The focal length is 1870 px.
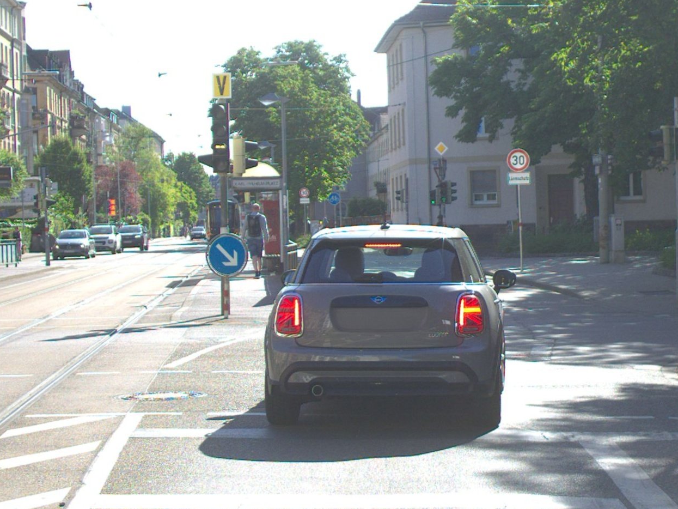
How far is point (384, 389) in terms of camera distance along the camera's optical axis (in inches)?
496

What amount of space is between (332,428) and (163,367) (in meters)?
5.61

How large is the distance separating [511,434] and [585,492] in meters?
2.48

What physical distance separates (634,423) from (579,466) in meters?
2.48

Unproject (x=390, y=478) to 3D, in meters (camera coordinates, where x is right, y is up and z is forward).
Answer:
(0.30, -1.30, 10.86)

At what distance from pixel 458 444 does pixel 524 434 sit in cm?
68

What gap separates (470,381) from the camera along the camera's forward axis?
12.6 m

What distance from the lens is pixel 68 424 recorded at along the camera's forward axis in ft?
45.2

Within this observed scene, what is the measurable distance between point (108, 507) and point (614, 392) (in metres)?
7.28

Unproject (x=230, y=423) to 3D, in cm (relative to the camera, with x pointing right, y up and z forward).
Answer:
(-79, -122, 1368)

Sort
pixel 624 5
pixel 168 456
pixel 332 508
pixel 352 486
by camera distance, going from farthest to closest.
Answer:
pixel 624 5 → pixel 168 456 → pixel 352 486 → pixel 332 508

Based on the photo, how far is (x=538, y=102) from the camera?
74834mm

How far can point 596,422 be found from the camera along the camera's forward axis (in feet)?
45.6

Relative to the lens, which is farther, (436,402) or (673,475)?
(436,402)

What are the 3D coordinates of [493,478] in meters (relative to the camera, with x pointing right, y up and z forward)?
(0.90, -1.30, 10.90)

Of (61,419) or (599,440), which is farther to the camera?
(61,419)

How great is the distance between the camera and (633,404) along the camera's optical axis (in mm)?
15208

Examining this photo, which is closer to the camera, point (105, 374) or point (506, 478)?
point (506, 478)

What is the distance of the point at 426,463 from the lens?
37.8ft

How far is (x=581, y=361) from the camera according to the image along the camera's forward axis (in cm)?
1967

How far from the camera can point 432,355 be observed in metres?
12.6

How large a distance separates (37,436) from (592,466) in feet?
13.0

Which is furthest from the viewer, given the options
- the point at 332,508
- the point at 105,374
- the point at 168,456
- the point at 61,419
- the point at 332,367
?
the point at 105,374
